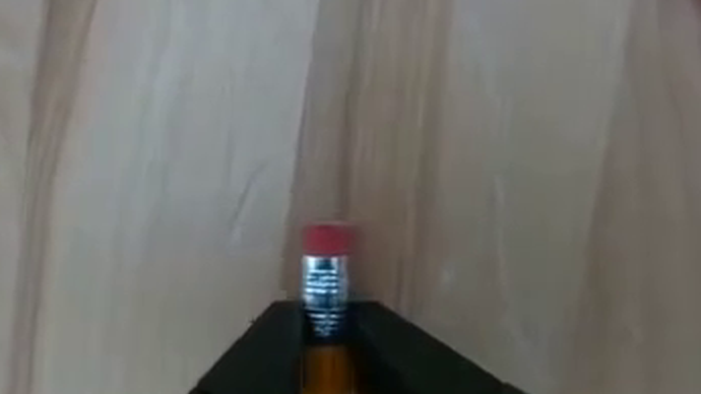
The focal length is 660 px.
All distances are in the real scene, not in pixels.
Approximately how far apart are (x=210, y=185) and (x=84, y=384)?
1.51 inches

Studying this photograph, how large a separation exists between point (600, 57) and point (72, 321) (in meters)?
0.09

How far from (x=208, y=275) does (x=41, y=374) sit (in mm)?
33

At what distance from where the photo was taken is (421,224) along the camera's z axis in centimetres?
9.6

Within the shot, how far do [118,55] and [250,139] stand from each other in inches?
0.94

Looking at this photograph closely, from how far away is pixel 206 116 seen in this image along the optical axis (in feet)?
0.32

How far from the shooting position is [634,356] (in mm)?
97

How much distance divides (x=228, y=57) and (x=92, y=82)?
2.1 centimetres

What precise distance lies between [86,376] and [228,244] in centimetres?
3.2

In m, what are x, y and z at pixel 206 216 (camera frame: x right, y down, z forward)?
(-0.022, 0.003, 0.097)

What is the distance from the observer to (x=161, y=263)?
98mm

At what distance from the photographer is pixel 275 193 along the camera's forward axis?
9.6 centimetres

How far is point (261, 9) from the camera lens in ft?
0.31

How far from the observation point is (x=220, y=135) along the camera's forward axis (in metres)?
0.10

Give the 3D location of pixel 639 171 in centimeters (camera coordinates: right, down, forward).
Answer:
(3.8, -0.3, 9.5)

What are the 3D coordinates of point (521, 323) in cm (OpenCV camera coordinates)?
(2.4, 1.8, 9.7)

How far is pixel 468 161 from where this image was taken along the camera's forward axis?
0.10 meters

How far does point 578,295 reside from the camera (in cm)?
9.6
